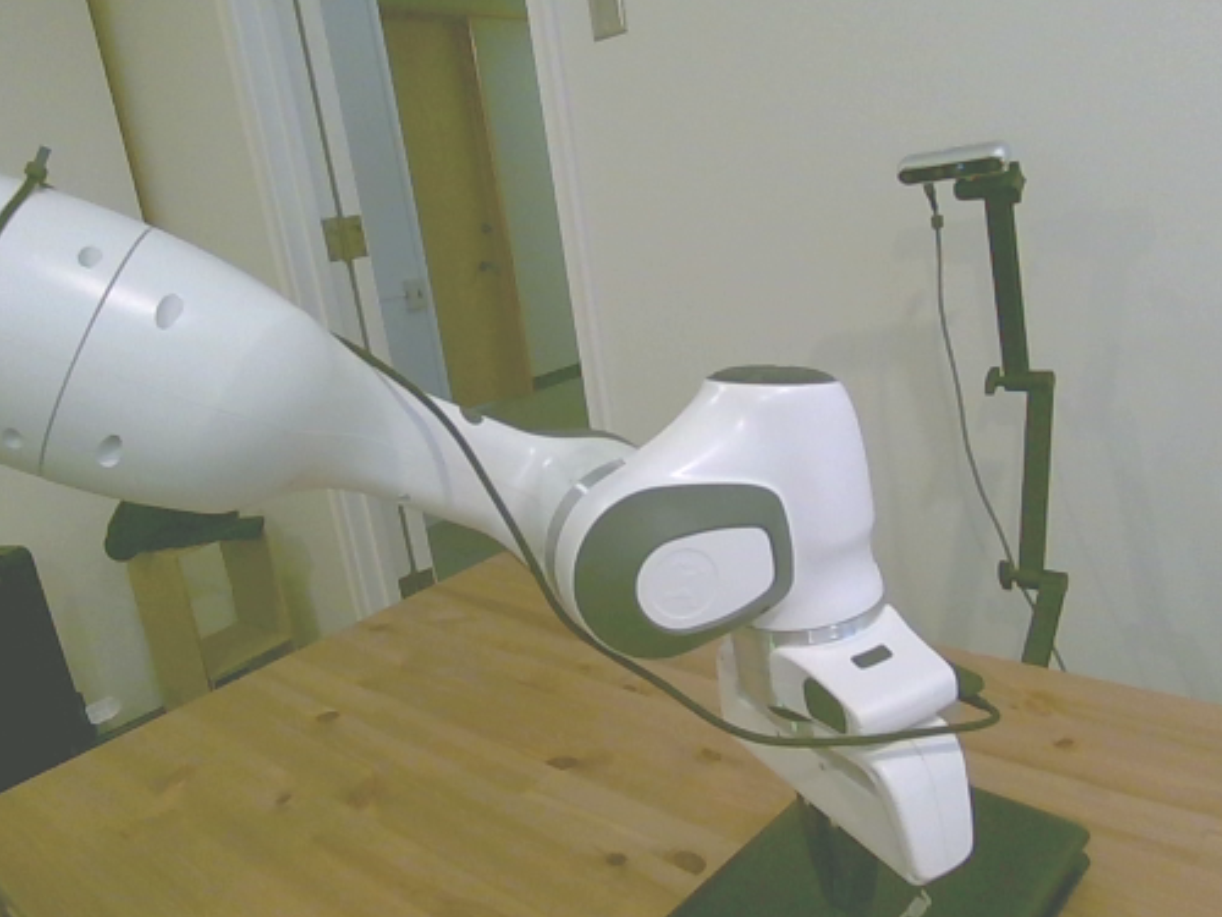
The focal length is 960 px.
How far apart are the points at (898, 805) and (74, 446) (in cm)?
38.3
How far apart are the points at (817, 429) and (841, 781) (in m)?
0.191
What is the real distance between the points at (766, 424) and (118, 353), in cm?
27.5
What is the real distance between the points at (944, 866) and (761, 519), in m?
0.190
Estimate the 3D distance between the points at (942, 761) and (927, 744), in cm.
1.0
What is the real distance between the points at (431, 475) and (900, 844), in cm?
30.2
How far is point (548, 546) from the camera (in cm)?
47.9
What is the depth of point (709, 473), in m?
0.458
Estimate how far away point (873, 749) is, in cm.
46.1
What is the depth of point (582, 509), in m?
0.456
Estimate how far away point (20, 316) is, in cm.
33.1
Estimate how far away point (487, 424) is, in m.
0.532
